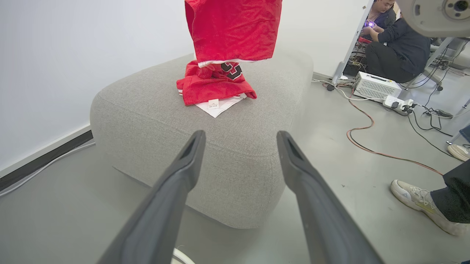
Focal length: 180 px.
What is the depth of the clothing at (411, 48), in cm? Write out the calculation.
True size ~ 44.8 cm
Edge pixels: (391, 26), (425, 64)
Size in pixels = sqrt((425 - 391)**2 + (64 - 26)**2) = 51 px
Distance = focal length * true size / size in pixels = 180 * 44.8 / 51 = 158.1 cm
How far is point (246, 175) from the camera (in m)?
0.358
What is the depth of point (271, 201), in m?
0.402
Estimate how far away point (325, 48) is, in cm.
146.0
